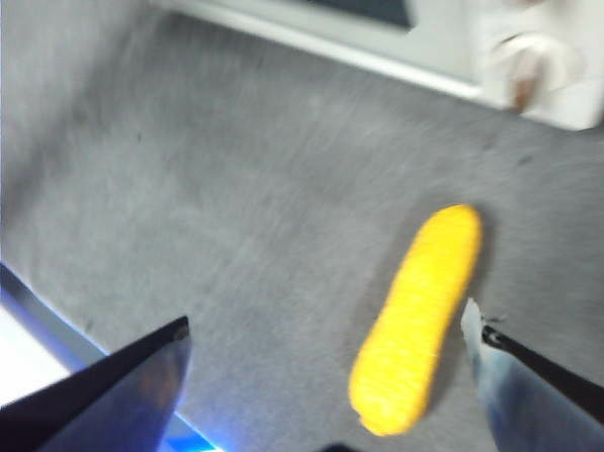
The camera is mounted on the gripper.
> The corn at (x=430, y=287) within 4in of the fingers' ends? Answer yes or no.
no
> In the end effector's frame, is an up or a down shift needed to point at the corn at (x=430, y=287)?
down
